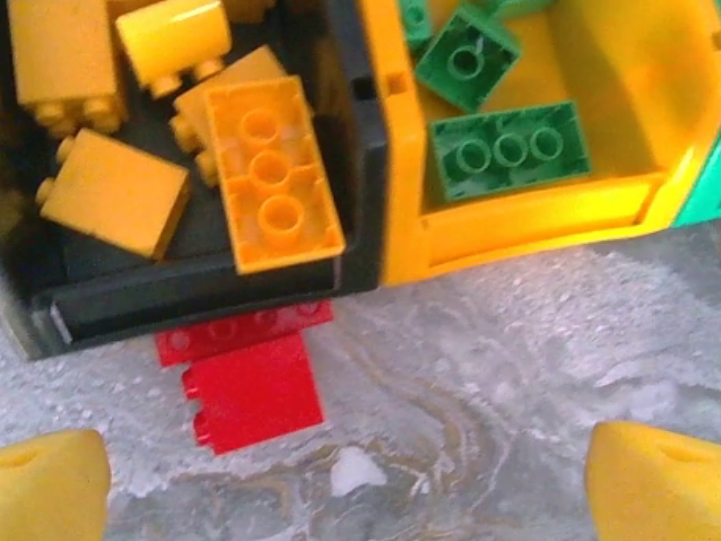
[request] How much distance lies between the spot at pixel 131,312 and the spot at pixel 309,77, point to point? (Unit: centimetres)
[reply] 9.8cm
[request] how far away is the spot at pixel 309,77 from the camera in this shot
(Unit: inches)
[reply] 8.2in
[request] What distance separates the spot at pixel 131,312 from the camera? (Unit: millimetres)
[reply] 196mm
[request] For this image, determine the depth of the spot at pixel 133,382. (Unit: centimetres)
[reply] 22.9cm
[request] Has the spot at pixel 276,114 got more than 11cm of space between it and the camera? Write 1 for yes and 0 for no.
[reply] 1
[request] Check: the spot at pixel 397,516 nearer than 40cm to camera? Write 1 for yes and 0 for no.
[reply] 1
